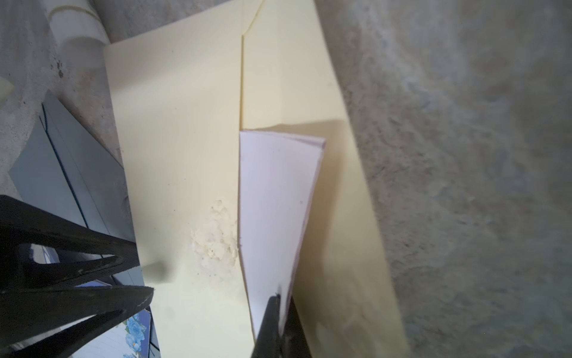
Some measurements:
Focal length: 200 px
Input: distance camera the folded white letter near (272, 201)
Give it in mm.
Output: About 94 millimetres
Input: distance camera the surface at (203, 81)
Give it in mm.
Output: About 101 millimetres
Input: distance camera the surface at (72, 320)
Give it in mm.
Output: About 94 millimetres
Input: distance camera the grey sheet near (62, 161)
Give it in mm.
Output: About 174 millimetres
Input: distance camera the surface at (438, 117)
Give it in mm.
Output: About 69 millimetres
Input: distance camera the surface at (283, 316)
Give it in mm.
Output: About 78 millimetres
